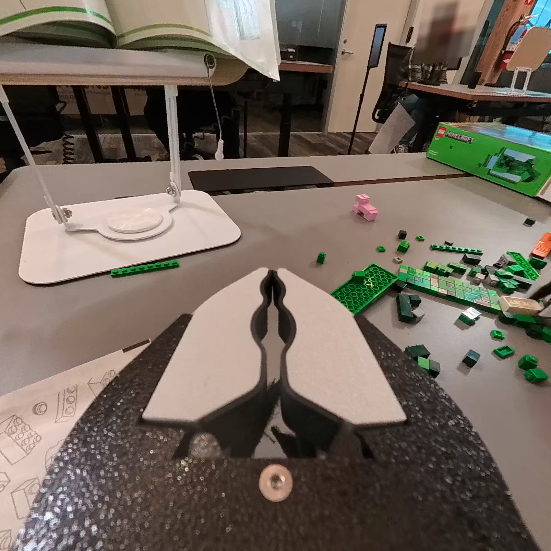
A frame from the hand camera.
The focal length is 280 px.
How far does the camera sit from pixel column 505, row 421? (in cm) 18.5 cm
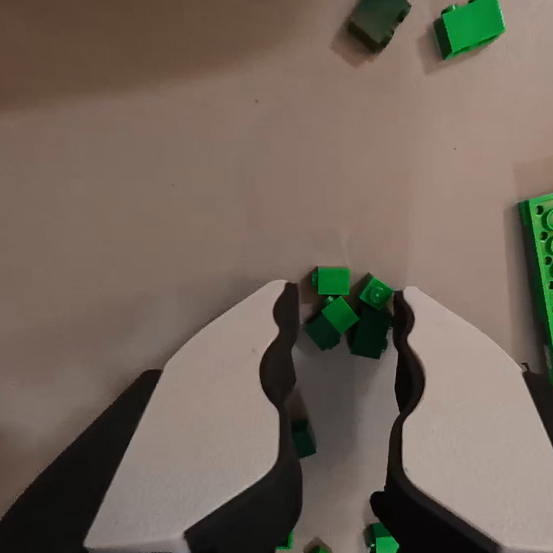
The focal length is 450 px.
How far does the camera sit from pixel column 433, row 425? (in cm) 7.5 cm
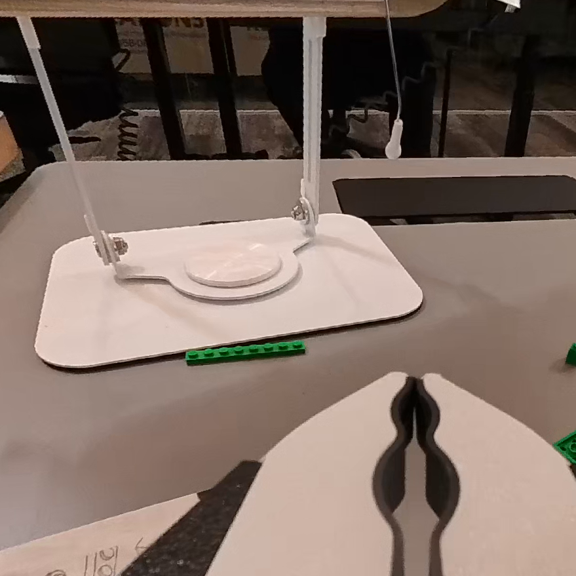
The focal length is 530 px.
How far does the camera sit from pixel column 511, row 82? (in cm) 387.1 cm
